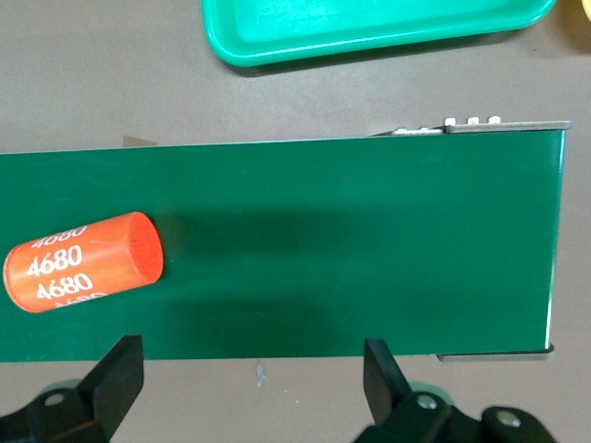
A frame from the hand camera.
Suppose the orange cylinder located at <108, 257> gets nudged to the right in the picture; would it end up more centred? yes
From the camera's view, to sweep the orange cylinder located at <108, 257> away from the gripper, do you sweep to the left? yes
